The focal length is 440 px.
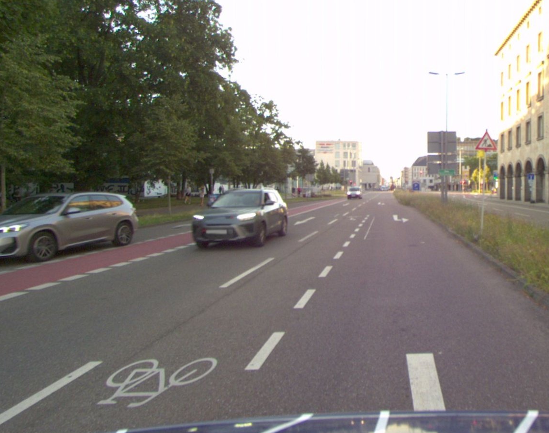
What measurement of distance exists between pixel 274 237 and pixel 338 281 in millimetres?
7842

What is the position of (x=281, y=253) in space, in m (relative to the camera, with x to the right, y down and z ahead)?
(0.31, 0.96, 11.80)

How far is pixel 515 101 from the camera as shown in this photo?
1803 inches

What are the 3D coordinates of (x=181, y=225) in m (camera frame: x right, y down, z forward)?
(-4.13, 0.38, 23.19)

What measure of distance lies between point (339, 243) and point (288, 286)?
5.56 m

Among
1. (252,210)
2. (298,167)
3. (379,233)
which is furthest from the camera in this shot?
(298,167)

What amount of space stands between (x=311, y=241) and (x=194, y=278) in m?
5.57

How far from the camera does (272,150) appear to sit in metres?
44.5

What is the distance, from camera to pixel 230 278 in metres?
8.98

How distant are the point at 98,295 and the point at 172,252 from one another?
4.94 m

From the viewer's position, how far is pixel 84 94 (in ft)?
81.8

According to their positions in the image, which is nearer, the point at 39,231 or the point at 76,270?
the point at 76,270

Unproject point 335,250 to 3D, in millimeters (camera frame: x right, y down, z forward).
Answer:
(1719, 906, 11840)

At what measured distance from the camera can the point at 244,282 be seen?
8.46 meters

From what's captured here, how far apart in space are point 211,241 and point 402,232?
21.9ft

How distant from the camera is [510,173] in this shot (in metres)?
49.1

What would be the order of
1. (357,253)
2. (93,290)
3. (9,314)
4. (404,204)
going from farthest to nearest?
(404,204) > (357,253) > (93,290) > (9,314)

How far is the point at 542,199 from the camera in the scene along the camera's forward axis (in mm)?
38574

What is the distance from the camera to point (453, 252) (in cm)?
1007

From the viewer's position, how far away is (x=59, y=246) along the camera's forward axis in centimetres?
1227

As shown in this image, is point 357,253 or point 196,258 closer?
point 357,253

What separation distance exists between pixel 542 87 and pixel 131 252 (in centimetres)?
4026

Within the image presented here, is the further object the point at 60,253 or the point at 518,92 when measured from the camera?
the point at 518,92
